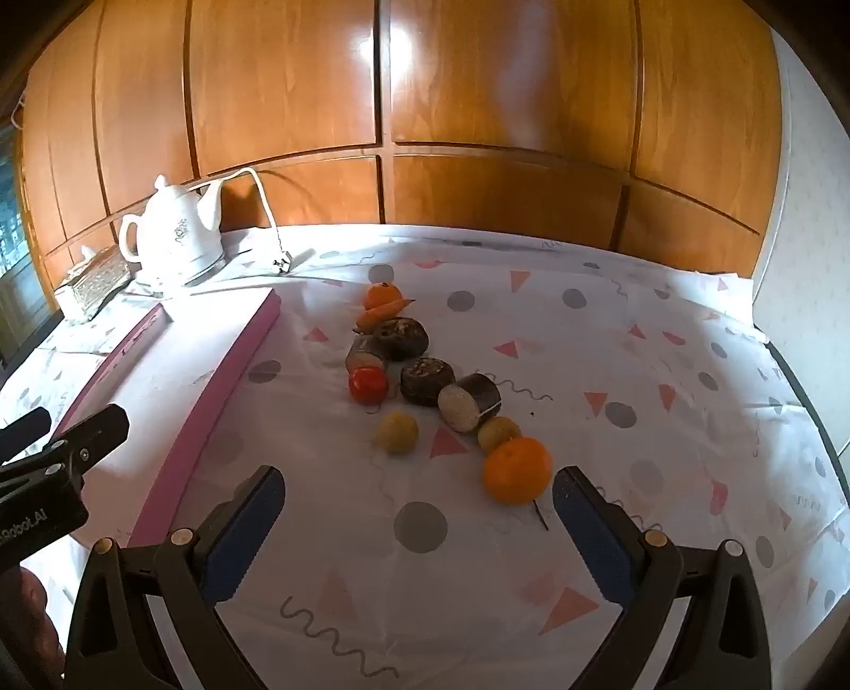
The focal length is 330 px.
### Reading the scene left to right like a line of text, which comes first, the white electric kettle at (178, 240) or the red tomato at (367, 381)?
the white electric kettle

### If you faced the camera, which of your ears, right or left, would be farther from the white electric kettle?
left

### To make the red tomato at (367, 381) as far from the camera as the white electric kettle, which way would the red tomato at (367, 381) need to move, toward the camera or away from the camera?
away from the camera

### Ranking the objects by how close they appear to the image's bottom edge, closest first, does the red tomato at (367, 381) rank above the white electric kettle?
yes

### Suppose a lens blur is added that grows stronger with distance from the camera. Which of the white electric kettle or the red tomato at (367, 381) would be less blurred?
the red tomato

